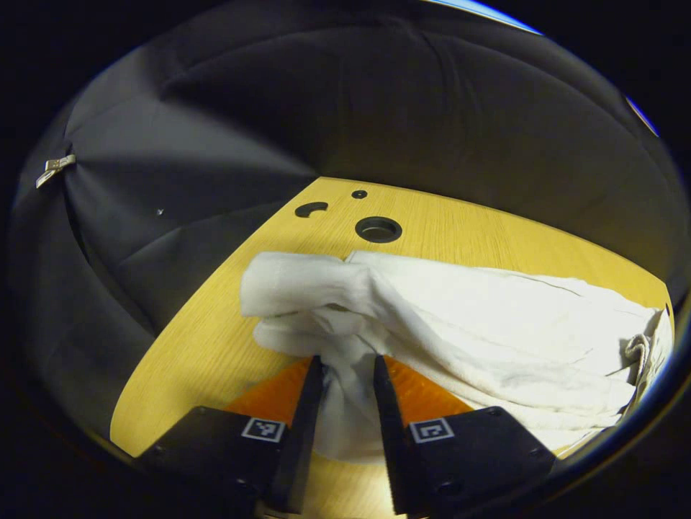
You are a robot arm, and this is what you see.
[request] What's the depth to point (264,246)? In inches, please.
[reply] 10
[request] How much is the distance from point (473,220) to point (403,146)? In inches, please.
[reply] 6
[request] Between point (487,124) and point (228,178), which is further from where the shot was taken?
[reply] point (228,178)
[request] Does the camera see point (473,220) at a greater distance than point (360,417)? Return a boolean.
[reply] True
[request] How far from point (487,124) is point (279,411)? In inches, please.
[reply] 13
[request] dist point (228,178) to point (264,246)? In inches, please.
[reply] 8
